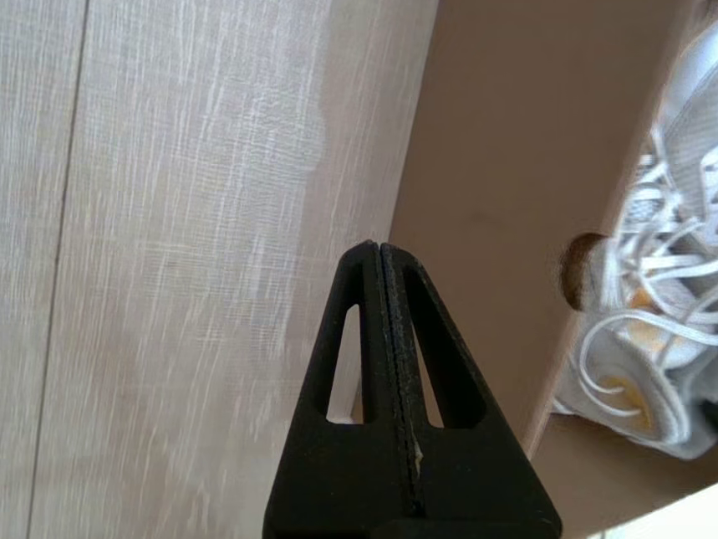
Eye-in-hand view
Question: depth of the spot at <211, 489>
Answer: 28.5 centimetres

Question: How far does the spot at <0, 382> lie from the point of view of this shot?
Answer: 20.9 centimetres

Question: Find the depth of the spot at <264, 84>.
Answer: 22.4 centimetres

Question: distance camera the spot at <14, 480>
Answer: 22.6 centimetres

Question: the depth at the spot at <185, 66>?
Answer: 20.6 centimetres

